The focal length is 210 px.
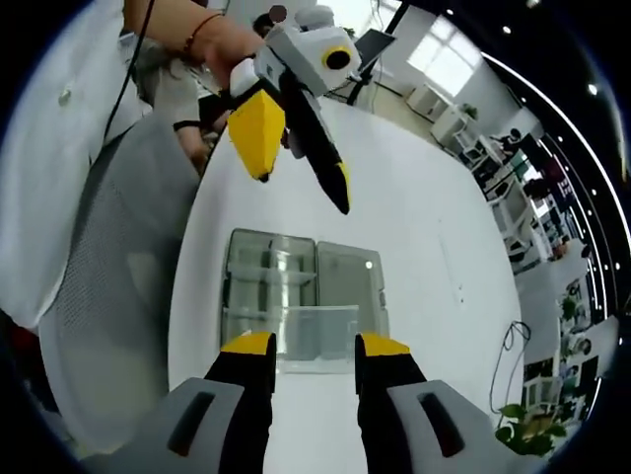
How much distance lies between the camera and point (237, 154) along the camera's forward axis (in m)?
0.376

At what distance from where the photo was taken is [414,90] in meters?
3.400

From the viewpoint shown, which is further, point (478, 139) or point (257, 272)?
point (478, 139)

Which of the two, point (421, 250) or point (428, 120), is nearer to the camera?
point (421, 250)

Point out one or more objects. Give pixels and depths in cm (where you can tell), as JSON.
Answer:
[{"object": "short clear divider", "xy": [321, 337]}, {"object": "box", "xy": [261, 297], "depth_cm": 27.5}]

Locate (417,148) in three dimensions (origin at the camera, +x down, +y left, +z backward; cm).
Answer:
(-37.0, -40.5, -70.6)

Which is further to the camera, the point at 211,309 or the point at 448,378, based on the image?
the point at 448,378

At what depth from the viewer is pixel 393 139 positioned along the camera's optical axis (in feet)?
2.139

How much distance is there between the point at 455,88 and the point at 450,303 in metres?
5.567

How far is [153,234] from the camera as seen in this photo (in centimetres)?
22.6

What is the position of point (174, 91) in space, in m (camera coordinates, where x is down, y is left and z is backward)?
(-0.702, 0.667, -0.610)

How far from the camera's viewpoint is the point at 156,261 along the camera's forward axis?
0.230 m

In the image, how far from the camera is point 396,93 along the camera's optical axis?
369.6cm

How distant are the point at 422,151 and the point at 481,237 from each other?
1.357ft

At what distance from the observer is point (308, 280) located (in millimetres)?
287

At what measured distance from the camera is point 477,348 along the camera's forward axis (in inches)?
14.56

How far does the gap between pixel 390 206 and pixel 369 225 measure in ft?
0.323

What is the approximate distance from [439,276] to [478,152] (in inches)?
132.47
